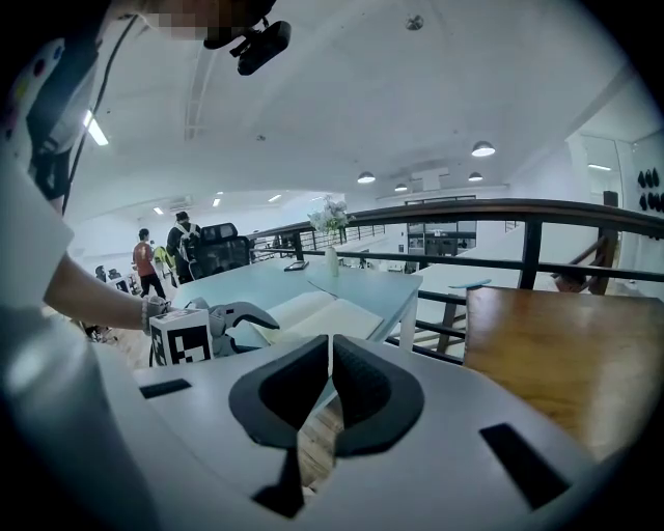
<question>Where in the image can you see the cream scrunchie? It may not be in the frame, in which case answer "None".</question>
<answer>None</answer>
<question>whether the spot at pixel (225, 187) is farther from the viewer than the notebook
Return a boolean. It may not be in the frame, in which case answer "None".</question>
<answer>true</answer>
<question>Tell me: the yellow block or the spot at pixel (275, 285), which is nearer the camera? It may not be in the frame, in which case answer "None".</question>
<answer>None</answer>
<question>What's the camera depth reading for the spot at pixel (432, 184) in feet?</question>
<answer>14.0 ft</answer>
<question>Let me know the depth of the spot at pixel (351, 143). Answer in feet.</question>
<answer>10.9 ft</answer>
